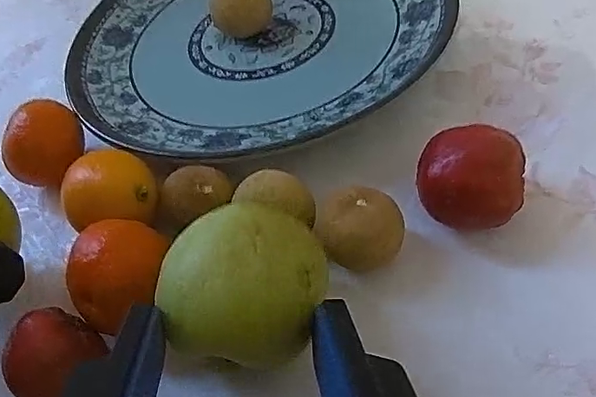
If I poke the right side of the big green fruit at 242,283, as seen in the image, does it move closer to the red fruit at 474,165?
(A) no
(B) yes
A
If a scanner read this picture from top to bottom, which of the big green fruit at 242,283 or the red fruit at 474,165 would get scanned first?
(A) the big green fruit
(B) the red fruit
B
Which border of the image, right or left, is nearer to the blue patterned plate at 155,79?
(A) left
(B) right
A
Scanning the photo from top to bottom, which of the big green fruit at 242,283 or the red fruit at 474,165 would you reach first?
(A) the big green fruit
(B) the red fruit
B
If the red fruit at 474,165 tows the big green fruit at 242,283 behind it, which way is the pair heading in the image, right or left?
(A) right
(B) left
A
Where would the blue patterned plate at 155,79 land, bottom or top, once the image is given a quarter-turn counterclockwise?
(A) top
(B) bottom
B
